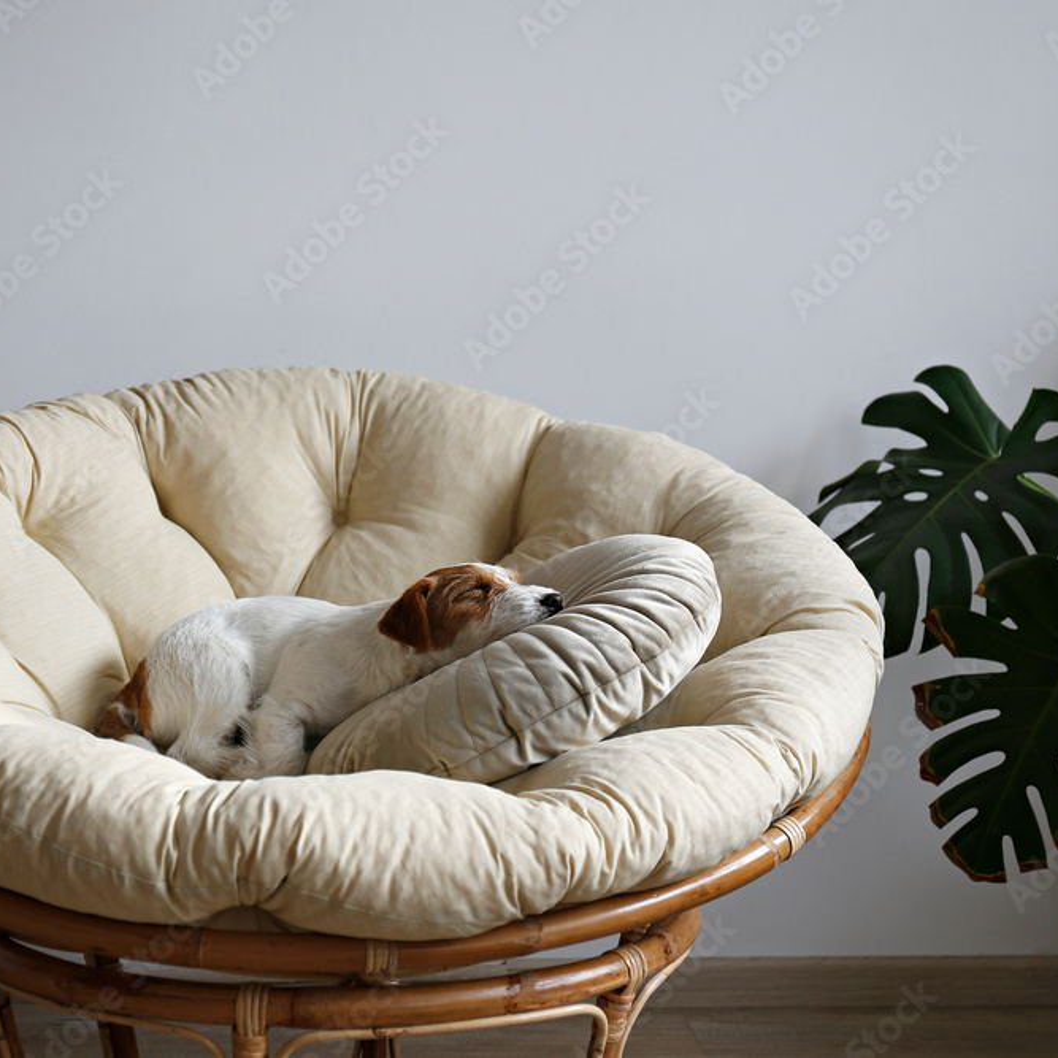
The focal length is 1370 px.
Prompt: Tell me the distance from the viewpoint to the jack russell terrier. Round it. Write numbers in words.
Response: Four feet.

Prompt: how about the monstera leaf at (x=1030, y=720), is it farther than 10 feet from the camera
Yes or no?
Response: No.

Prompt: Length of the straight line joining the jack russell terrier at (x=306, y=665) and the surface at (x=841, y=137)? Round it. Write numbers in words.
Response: Three feet.

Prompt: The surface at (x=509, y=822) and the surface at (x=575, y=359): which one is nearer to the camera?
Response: The surface at (x=509, y=822).

